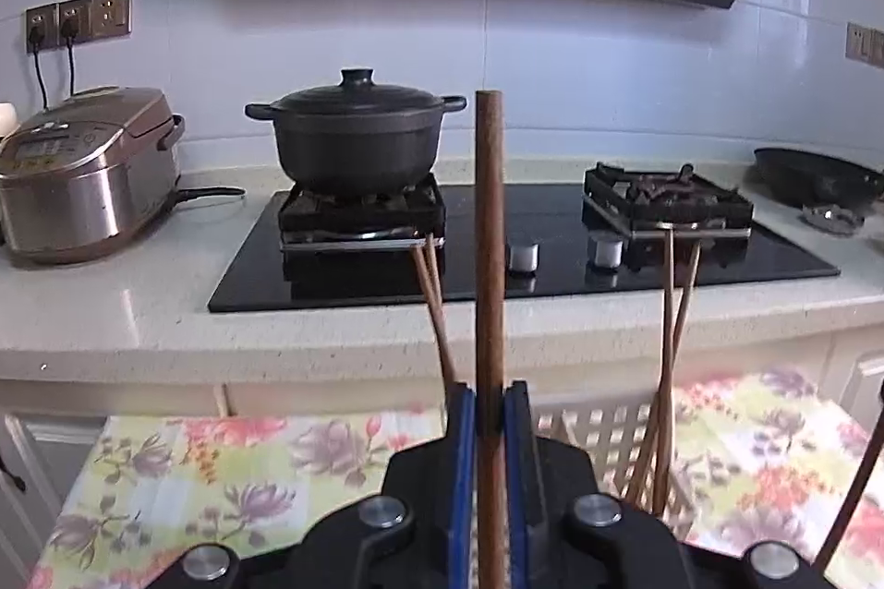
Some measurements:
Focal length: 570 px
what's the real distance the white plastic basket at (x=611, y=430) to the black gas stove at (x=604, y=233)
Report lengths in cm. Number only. 36.2
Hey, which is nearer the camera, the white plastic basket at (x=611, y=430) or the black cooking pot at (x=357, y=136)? white plastic basket
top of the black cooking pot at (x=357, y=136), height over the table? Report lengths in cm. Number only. 29.3
